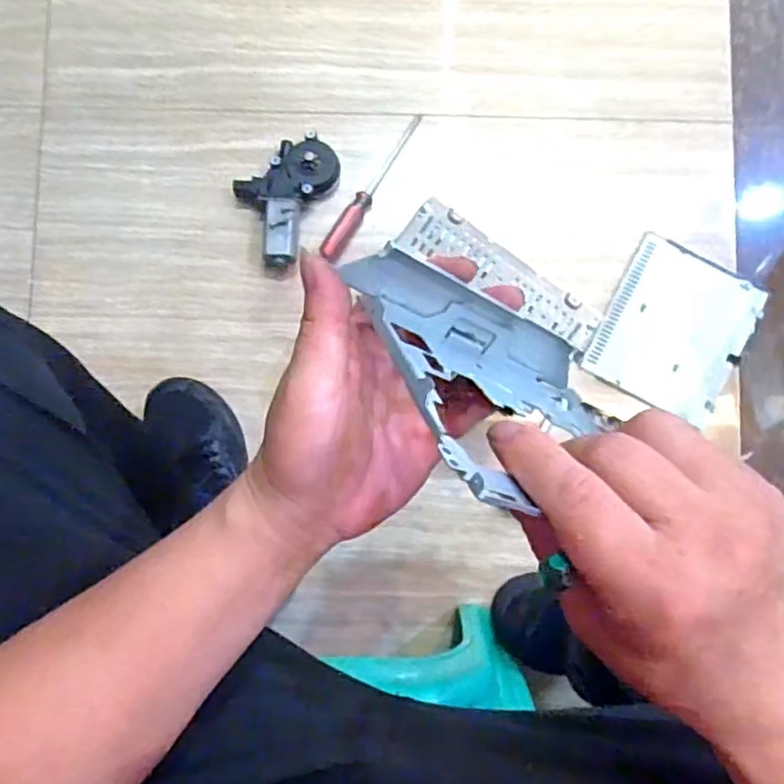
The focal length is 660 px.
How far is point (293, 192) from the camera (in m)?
0.723
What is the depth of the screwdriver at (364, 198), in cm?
76.5
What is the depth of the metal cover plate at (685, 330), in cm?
75.2
